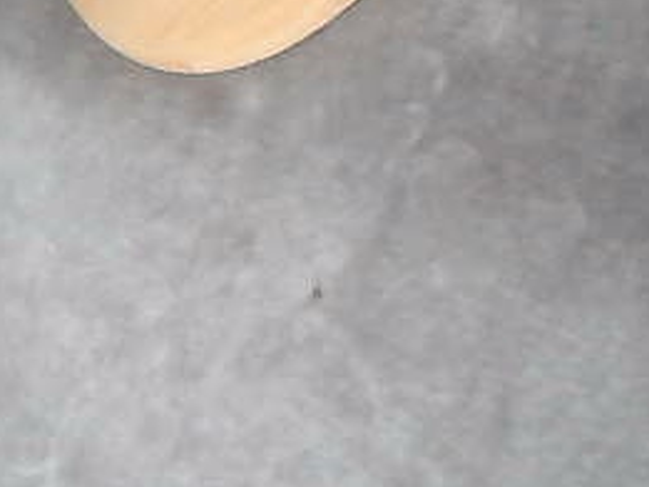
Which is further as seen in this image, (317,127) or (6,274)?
(6,274)

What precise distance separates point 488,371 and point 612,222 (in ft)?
0.133

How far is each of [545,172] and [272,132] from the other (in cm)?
7.5

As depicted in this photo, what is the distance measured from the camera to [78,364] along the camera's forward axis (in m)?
0.324

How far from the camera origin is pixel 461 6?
0.273 metres

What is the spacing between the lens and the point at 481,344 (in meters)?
0.257

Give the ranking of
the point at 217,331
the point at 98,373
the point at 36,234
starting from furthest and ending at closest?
1. the point at 36,234
2. the point at 98,373
3. the point at 217,331

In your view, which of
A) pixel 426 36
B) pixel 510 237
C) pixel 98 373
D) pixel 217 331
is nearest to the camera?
pixel 510 237

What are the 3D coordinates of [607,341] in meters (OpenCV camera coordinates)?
(0.058, 0.021, 0.242)

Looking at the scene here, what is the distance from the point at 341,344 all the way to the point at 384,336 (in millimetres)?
12

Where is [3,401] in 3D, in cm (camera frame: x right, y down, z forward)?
(-10.0, 4.9, 34.0)

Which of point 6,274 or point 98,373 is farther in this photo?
point 6,274

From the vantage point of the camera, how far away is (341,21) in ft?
0.955

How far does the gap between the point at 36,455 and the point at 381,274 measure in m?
0.127

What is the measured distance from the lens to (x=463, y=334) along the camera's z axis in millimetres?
259

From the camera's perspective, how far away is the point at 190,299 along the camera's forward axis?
304mm

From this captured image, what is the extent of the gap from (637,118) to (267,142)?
9.4 cm

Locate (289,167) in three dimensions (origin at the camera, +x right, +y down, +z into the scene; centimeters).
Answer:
(-0.9, -1.9, 29.3)

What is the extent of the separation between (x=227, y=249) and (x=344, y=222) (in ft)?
0.118

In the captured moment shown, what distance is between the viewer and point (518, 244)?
10.09 inches

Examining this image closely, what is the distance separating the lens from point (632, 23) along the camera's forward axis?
25.1 centimetres

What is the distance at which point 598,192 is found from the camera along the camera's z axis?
24.9 centimetres

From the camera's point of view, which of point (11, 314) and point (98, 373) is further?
point (11, 314)
